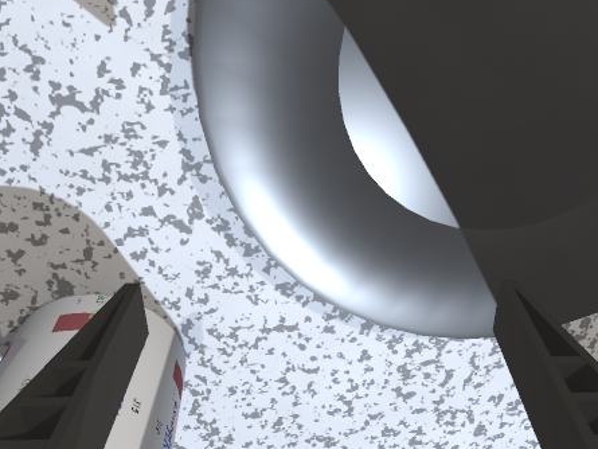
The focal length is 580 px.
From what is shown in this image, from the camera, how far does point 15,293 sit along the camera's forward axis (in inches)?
9.85

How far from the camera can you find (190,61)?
20.8 cm

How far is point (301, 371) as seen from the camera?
28.1 centimetres

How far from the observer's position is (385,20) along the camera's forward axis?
20.1 cm

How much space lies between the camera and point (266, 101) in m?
0.205

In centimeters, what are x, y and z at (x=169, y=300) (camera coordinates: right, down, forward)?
(-5.6, 3.3, 25.7)

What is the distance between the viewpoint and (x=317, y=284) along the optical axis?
0.240 meters

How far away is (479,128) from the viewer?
22.2 centimetres

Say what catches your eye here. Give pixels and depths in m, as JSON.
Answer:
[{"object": "plate", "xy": [477, 93], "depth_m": 0.215}]

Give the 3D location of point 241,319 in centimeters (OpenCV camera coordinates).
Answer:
(-2.6, 4.3, 26.4)

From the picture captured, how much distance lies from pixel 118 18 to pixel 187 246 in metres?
0.092

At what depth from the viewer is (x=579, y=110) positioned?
8.70 inches
